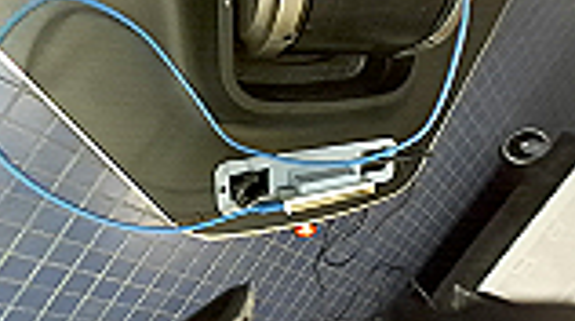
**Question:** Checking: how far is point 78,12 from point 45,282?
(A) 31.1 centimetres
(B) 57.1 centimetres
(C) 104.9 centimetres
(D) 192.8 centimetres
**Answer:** (B) 57.1 centimetres

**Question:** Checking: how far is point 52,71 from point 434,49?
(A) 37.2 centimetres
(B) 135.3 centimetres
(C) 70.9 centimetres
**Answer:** (A) 37.2 centimetres

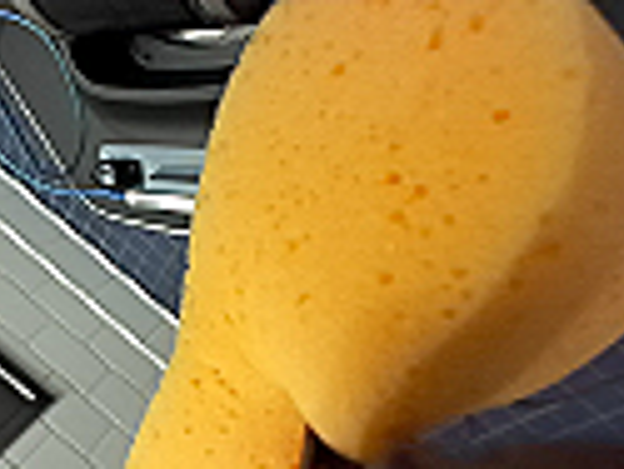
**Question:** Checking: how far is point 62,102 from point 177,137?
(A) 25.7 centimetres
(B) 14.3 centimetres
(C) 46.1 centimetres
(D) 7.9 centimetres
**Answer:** (B) 14.3 centimetres

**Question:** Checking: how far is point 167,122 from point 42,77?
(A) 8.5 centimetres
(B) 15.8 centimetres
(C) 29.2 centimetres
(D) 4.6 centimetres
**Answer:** (B) 15.8 centimetres

